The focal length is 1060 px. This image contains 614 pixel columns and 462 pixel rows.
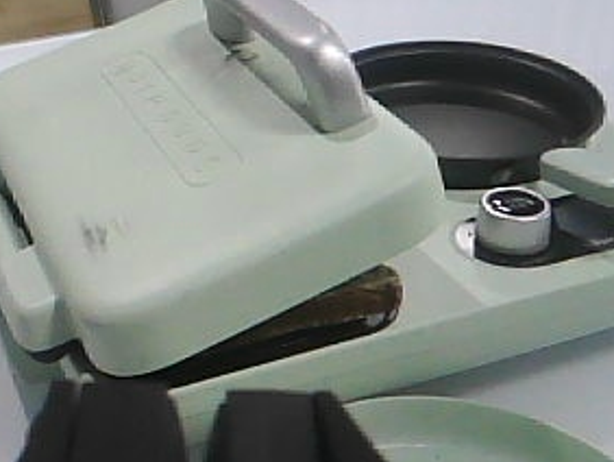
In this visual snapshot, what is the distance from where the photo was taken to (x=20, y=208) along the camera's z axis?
482mm

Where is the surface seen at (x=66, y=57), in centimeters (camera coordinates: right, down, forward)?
(-13.1, -9.5, 57.3)

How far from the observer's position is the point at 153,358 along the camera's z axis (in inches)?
16.09

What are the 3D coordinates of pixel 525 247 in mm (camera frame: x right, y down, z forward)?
(100, 7, 504)

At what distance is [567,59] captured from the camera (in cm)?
86.8

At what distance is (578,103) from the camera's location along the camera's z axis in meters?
0.629

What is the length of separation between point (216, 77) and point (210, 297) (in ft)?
0.487

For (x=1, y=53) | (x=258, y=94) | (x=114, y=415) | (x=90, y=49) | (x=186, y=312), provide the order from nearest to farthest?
1. (x=114, y=415)
2. (x=186, y=312)
3. (x=258, y=94)
4. (x=90, y=49)
5. (x=1, y=53)

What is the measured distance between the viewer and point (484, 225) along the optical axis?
1.661ft

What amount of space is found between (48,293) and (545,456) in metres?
0.217

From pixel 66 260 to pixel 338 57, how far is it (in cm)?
14.1

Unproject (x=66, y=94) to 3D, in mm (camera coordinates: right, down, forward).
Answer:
(-124, -70, 539)

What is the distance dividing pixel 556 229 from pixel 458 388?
0.292 feet

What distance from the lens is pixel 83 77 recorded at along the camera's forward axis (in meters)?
0.550

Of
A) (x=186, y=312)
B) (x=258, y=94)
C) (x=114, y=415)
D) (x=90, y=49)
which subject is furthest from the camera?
(x=90, y=49)

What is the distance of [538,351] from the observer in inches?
21.44

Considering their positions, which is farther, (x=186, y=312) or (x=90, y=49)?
(x=90, y=49)

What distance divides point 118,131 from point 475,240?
17.6 centimetres

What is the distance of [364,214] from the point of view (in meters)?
0.423

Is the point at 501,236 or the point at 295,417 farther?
the point at 501,236

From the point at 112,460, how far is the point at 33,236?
382mm

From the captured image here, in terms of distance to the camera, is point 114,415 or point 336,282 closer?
point 114,415

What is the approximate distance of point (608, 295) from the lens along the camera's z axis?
0.505 metres
